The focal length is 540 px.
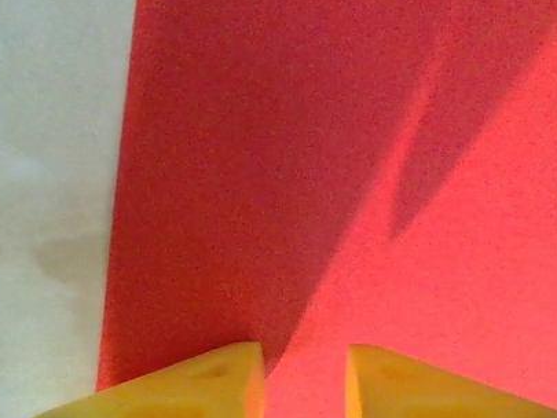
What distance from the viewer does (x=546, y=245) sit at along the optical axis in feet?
0.438

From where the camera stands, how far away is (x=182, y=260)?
0.079 meters

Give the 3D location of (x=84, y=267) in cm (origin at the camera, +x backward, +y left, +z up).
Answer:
(-7.3, 2.6, -0.8)

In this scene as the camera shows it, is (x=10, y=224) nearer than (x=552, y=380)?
Yes

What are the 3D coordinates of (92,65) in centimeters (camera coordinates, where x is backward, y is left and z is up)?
(-6.4, 2.2, 1.7)

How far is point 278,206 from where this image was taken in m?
0.085

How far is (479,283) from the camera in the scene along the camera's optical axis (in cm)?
12.3

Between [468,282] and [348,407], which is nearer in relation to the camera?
[348,407]

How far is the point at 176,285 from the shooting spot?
0.263 ft

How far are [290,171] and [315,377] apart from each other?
44mm

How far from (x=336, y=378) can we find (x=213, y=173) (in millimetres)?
54

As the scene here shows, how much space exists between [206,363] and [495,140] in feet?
0.231

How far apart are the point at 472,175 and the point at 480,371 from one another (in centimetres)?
5.9

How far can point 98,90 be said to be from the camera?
6.6 cm

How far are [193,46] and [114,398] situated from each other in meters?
0.047

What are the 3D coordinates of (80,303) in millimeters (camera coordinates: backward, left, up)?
(-75, 27, -13)

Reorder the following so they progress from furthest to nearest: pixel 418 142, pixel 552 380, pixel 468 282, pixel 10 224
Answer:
pixel 552 380, pixel 468 282, pixel 418 142, pixel 10 224

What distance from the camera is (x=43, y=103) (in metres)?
0.063

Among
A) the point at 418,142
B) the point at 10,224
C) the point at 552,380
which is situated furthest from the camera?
the point at 552,380

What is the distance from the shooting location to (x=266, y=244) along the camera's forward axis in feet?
0.282

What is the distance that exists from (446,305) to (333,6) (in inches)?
2.86

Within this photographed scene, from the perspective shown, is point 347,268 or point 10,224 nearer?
point 10,224

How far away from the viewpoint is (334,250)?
9.5 cm
